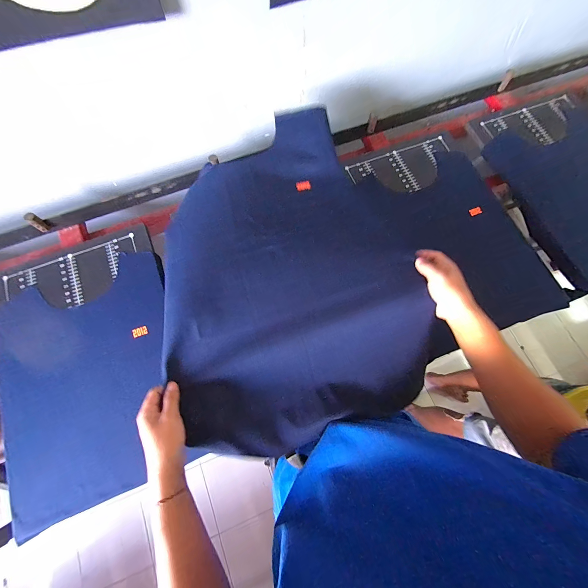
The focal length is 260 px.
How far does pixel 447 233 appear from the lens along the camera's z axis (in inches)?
32.71

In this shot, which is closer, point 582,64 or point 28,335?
point 28,335

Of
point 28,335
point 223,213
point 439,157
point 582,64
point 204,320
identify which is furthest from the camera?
point 582,64

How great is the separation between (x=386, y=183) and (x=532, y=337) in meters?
1.58

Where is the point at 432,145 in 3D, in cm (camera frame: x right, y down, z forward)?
(42.9, -45.9, 81.6)

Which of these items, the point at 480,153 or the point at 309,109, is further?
the point at 480,153

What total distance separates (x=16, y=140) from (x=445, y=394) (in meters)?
2.45

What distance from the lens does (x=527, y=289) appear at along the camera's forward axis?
75.8 centimetres

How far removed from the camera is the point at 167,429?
364 millimetres

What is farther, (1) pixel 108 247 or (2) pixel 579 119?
(2) pixel 579 119

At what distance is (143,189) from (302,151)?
445 mm

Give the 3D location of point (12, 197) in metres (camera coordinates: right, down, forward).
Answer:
(-1.511, -0.514, 1.383)

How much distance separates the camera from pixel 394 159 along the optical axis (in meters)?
0.80

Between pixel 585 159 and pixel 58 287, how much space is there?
1.60 m

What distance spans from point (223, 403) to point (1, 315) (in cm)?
65.8

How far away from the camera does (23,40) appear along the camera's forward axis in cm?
43.8

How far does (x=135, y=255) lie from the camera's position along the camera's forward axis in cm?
68.3

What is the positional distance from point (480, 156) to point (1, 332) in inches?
55.87

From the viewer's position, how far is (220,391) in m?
0.43

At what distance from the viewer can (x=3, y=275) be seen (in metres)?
0.66

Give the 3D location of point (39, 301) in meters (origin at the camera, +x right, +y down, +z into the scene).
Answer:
(-0.638, 0.020, 0.644)

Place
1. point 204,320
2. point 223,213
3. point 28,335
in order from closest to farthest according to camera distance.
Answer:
point 204,320
point 223,213
point 28,335

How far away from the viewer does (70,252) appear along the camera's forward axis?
68.6 centimetres
